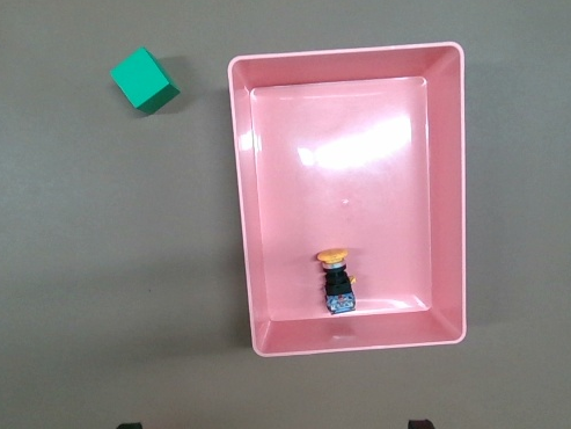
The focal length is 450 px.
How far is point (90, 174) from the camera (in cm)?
56.6
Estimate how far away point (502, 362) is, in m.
0.61
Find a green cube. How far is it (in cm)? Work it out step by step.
Position in the image: (139, 75)
Opposite edges: (126, 95), (162, 68)
Span in the image = √((162 − 126)² + (95 − 68)²) = 45 px
Real span ≈ 5.2 cm
Distance = focal length × real span / span in the image = 450 × 5.2 / 45 = 52.0 cm
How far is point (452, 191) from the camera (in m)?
0.51
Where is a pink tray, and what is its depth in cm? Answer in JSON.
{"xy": [351, 152], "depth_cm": 56.3}
